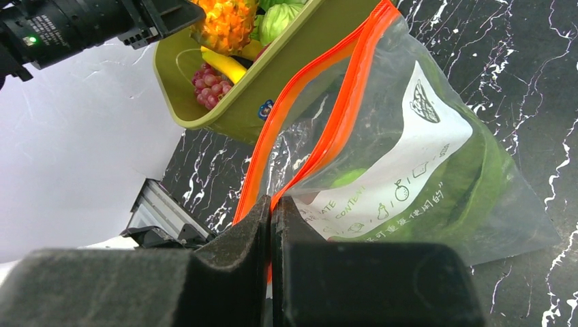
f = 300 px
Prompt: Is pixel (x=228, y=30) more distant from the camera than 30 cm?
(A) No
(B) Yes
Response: B

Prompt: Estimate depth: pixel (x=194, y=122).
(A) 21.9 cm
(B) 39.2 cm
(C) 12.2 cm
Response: B

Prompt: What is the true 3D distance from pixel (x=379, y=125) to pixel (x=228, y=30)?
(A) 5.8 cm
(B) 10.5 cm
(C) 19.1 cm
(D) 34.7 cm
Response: D

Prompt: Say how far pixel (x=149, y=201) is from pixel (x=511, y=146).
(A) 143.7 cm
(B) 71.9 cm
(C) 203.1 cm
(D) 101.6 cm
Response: B

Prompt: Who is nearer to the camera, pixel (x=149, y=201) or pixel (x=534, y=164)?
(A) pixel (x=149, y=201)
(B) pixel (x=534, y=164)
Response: B

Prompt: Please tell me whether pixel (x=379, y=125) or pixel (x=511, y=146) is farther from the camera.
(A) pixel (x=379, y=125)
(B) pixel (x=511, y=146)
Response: B

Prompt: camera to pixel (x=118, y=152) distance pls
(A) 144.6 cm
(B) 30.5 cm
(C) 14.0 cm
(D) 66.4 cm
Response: D

